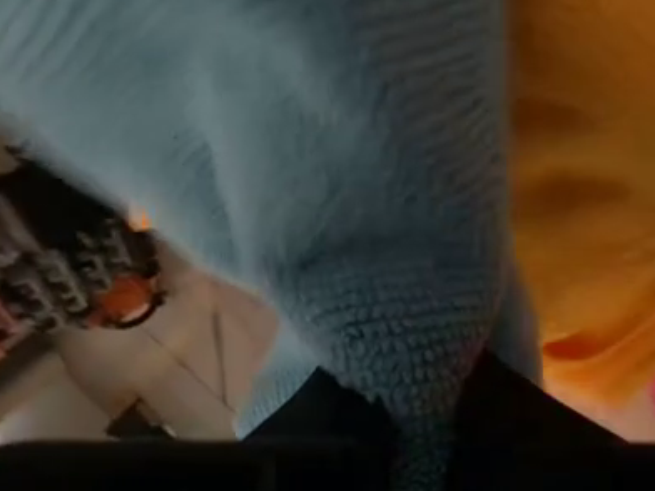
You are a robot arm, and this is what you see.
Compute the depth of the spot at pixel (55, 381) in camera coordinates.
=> Close to 353.8 centimetres.
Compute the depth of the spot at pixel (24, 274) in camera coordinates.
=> Close to 219.4 centimetres.
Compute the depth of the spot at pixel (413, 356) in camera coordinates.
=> Close to 8.2 centimetres.
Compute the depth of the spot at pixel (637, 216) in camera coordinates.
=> Close to 12.7 centimetres.
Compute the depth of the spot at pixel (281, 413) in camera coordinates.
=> Close to 6.4 centimetres.
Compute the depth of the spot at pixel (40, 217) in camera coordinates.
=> Close to 202.5 centimetres.
